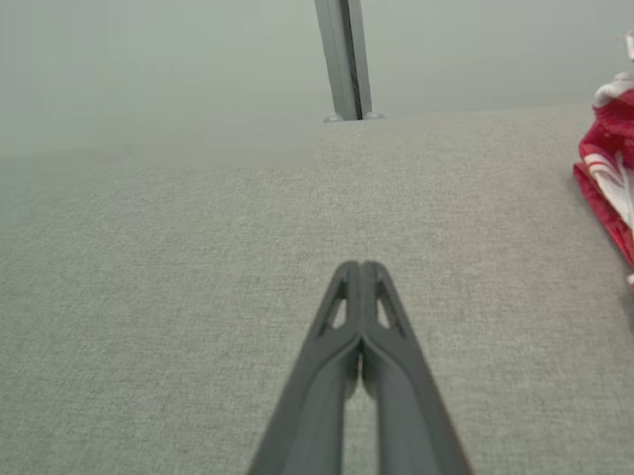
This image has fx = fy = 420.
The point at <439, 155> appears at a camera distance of 0.319 m.
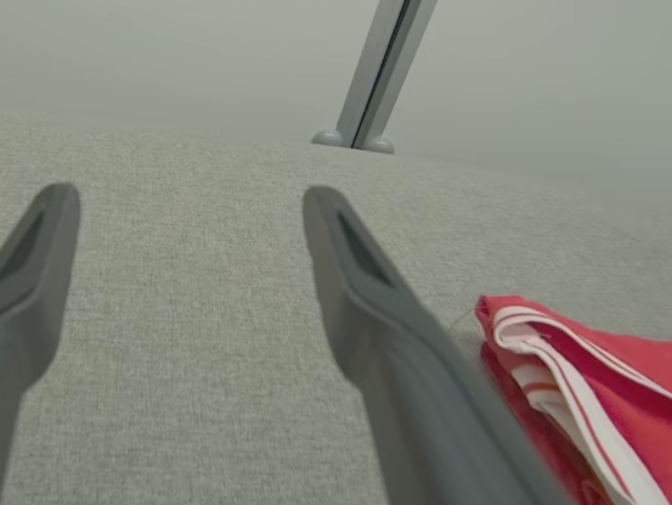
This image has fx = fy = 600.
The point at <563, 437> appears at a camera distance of 0.245 m.
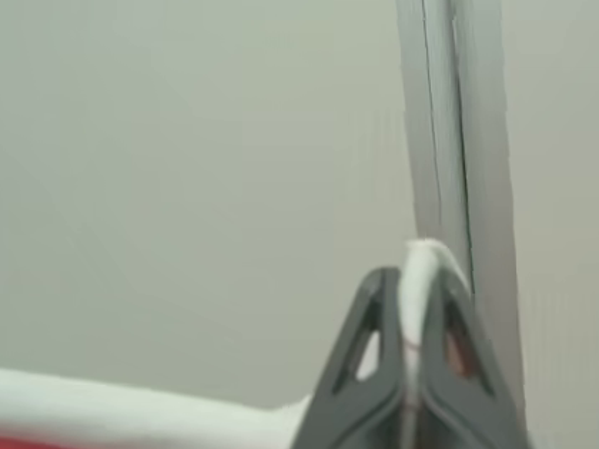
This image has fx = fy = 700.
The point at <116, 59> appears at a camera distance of 0.587 m.
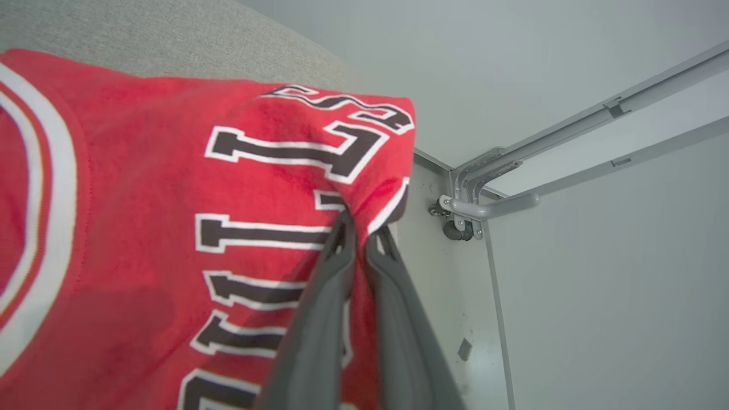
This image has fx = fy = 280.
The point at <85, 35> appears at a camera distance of 0.158 m.
